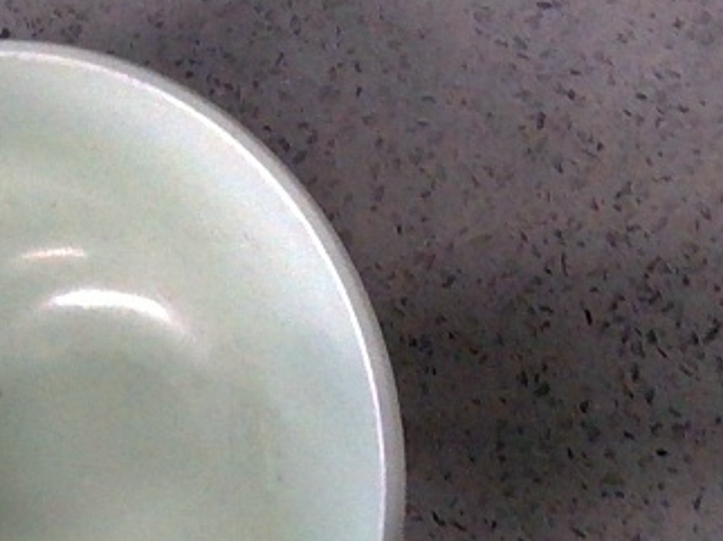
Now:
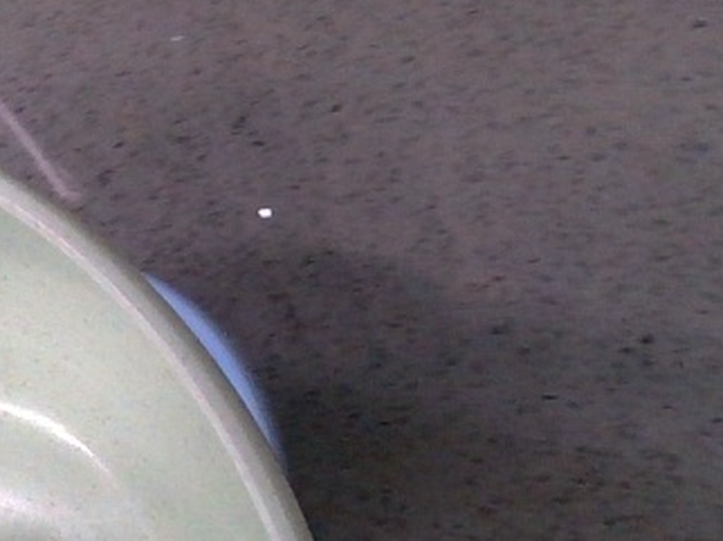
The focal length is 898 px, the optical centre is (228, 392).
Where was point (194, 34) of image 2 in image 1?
out of view
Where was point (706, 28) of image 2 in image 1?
out of view
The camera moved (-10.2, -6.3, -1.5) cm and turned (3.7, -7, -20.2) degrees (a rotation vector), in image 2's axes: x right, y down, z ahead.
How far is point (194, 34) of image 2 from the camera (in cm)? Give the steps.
In image 1: out of view, so can't triangulate
Estimated depth ≈ 28.8 cm
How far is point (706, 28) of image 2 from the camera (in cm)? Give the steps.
In image 1: out of view, so can't triangulate
Estimated depth ≈ 23.8 cm
